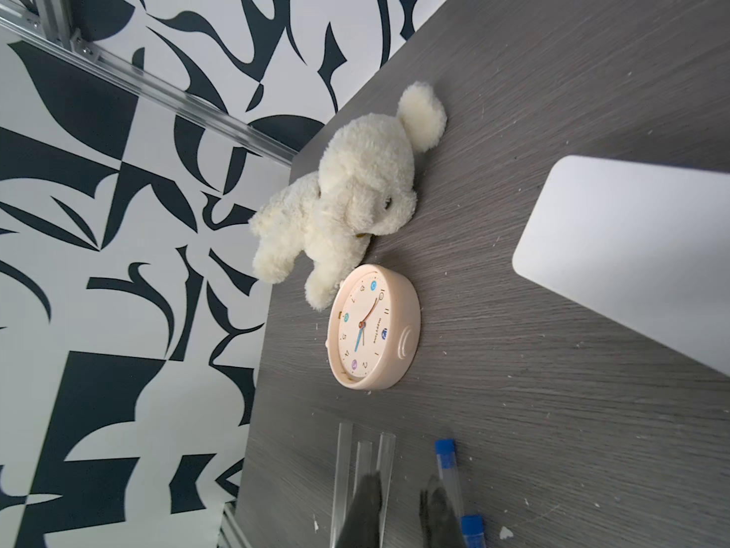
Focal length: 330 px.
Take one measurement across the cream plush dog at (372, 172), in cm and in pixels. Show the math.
Real size ≈ 27.6 cm
Edge pixels: (270, 282), (439, 101)
Size in the image = √((439 − 270)² + (282 − 101)²) = 248 px
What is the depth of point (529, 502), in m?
0.224
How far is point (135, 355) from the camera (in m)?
0.592
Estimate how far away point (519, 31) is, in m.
0.308
